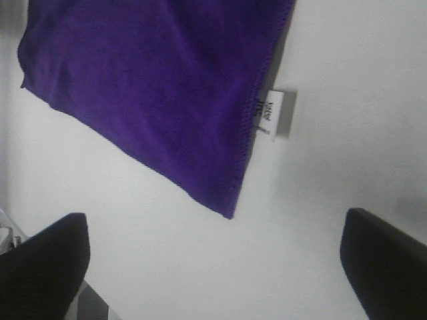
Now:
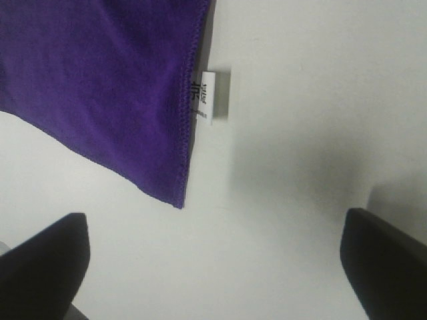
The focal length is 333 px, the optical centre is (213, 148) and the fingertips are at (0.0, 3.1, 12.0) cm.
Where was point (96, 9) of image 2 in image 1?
[168, 25]
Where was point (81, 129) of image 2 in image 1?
[138, 134]
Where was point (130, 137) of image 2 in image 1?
[187, 146]
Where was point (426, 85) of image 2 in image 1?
out of view
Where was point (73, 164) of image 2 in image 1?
[126, 167]
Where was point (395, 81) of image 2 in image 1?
out of view
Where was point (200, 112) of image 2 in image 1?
[261, 128]
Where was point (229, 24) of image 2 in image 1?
[301, 47]
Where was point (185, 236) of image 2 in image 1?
[231, 245]
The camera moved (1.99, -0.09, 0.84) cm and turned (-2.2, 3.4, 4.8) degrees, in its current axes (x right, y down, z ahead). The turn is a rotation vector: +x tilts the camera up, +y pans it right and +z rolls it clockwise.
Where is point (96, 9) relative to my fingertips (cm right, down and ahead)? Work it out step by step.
Same point in image 1: (168, 25)
Lens distortion: small
With the camera's turn undone = (168, 25) rotated by (2.2, -3.4, -4.8) degrees = (136, 14)
Disparity in x = 136 - 96 = 40 px
Pixels from centre = 136 - 213 = -77 px
Depth = (focal length · move right - pixels from centre · move ahead) / disparity = (333 · 1.99 - (-77) · 0.84) / 40 = (662.67 - (-64.68)) / 40 = 727.35 / 40 = 18.2 cm
Right of the camera = (x - centre x) · depth / focal length = (96 - 213) · 18.2 / 333 = -6.4 cm
Down from the camera = (y - centre y) · depth / focal length = (9 - 148) · 18.2 / 333 = -7.6 cm
Offset = (right, down, depth) - fingertips = (-6.4, -7.6, 18.2) - (0.0, 3.1, 12.0) = (-6.4, -10.7, 6.2) cm
Between the fingers? no
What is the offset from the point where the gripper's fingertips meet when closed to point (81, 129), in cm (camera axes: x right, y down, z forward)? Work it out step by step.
Same point in image 1: (138, 134)
Lens distortion: small
With the camera's turn undone = (138, 134) rotated by (2.2, -3.4, -4.8) degrees = (115, 128)
Disparity in x = 115 - 81 = 34 px
Pixels from centre = 115 - 213 = -98 px
Depth = (focal length · move right - pixels from centre · move ahead) / disparity = (333 · 1.99 - (-98) · 0.84) / 34 = (662.67 - (-82.32)) / 34 = 744.99 / 34 = 21.9 cm
Right of the camera = (x - centre x) · depth / focal length = (81 - 213) · 21.9 / 333 = -8.7 cm
Down from the camera = (y - centre y) · depth / focal length = (129 - 148) · 21.9 / 333 = -1.2 cm
Offset = (right, down, depth) - fingertips = (-8.7, -1.2, 21.9) - (0.0, 3.1, 12.0) = (-8.7, -4.3, 9.9) cm
Between the fingers? no
